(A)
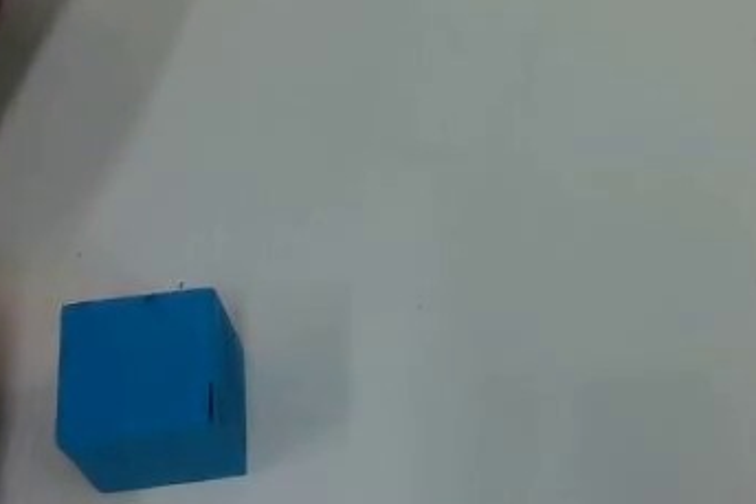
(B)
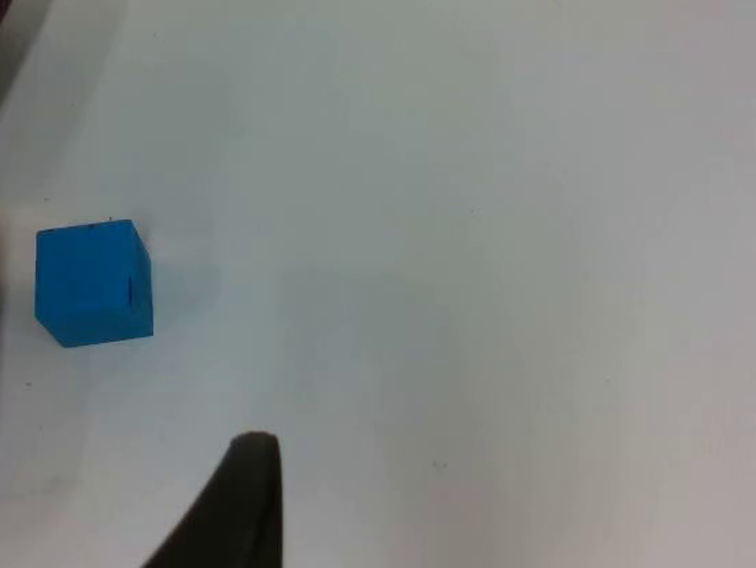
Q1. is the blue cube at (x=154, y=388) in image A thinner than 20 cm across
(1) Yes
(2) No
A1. (1) Yes

